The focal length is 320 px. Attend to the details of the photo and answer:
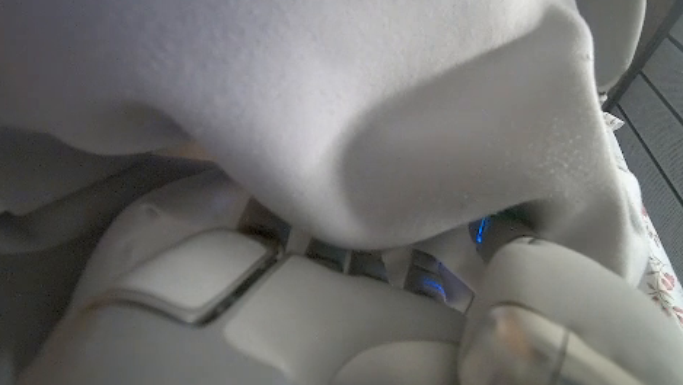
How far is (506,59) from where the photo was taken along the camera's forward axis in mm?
67

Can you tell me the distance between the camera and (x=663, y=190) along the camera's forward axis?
4.534 feet

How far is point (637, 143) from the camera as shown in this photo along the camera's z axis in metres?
1.584

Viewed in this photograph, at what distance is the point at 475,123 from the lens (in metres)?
0.067

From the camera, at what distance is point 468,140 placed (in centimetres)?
6.7
